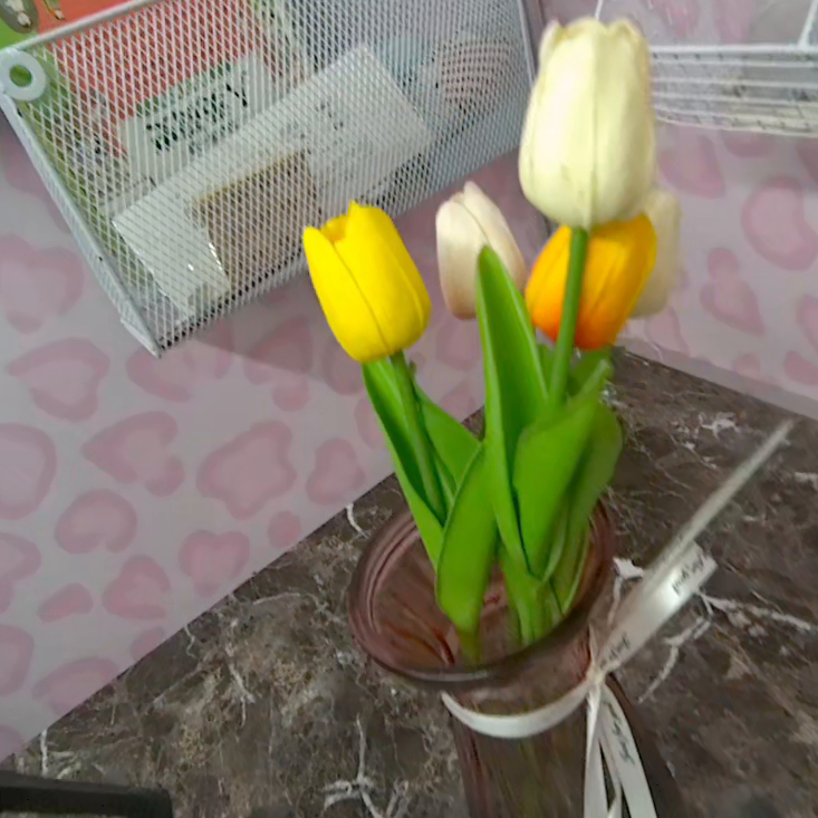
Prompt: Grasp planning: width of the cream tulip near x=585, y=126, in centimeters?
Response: About 3.1 centimeters.

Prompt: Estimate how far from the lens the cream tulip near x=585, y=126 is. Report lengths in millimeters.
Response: About 176 millimeters.

